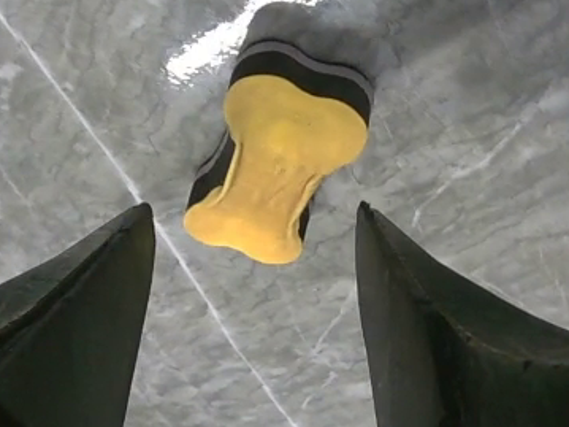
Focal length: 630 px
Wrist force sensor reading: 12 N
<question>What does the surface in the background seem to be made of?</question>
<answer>It seems to be marble or a marble-look tile.</answer>
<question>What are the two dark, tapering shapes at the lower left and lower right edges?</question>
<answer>They are the fingers of the gripper.</answer>
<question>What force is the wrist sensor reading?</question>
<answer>The wrist force sensor reads 12 N.</answer>
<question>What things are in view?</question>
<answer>A yellow and black foam-like block, a grey veined surface, two gripper fingers</answer>
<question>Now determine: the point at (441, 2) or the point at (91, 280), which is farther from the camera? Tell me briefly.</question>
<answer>the point at (441, 2)</answer>
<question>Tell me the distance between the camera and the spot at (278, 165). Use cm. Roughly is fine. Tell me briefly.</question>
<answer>Close to 17 cm.</answer>
